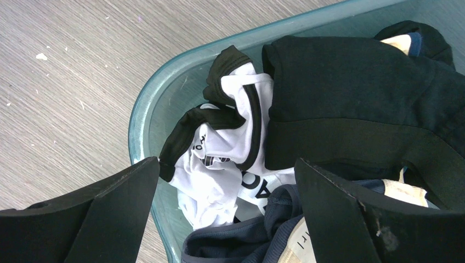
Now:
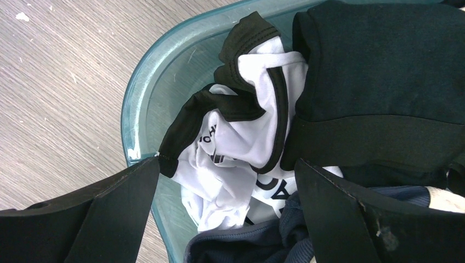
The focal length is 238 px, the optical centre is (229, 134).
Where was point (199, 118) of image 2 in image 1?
[192, 131]
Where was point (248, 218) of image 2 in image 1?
[236, 217]
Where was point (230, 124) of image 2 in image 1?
[217, 132]
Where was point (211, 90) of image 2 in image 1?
[201, 107]
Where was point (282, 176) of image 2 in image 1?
[263, 174]
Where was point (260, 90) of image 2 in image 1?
[239, 102]
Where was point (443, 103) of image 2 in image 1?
[381, 108]
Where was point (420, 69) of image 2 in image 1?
[358, 83]
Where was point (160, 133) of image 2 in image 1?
[157, 150]
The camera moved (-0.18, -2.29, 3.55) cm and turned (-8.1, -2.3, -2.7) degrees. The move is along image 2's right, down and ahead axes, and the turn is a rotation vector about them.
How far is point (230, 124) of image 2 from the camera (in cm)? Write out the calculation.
Same point in image 1: (217, 132)
Lens distortion: small
With the camera's turn undone = (217, 132) rotated by (8.1, 2.3, 2.7) degrees = (227, 98)
Shift in y = 98 - 124 = -26 px
Pixels from centre = 98 - 134 = -36 px
Depth = (focal length × move down - pixels from centre × move ahead) / shift = (238 × (-2.29) - (-36) × 3.55) / (-26) = (-545.02 - (-127.8)) / (-26) = -417.22 / (-26) = 16.0 cm
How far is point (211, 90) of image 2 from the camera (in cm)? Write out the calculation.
Same point in image 1: (201, 107)
Lens distortion: small
With the camera's turn undone = (201, 107) rotated by (8.1, 2.3, 2.7) degrees = (212, 71)
Shift in y = 71 - 90 = -19 px
Pixels from centre = 71 - 134 = -63 px
Depth = (focal length × move down - pixels from centre × move ahead) / shift = (238 × (-2.29) - (-63) × 3.55) / (-19) = (-545.02 - (-223.65)) / (-19) = -321.37 / (-19) = 16.9 cm
